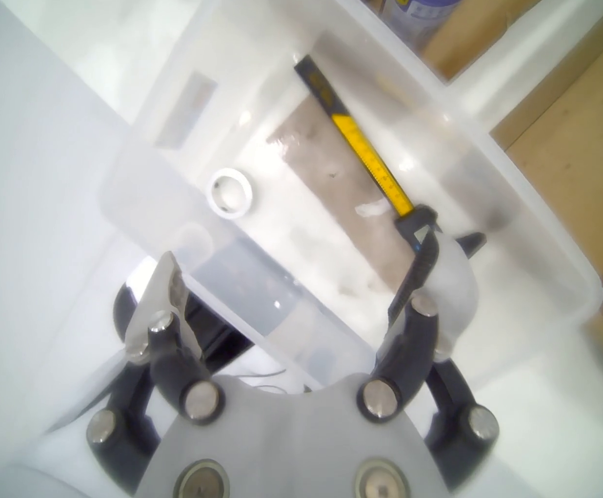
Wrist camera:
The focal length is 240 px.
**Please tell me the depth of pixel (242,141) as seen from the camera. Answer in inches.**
8.8 inches from the camera.

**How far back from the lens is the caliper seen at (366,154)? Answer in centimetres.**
Maybe 20.5 centimetres.

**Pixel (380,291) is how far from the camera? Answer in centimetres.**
It's about 25.5 centimetres away.

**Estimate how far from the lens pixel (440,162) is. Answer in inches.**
It's 8.2 inches away.

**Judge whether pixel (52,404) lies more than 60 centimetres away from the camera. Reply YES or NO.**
YES

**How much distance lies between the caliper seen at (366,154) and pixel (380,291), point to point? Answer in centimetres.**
Best guess: 14.1 centimetres.

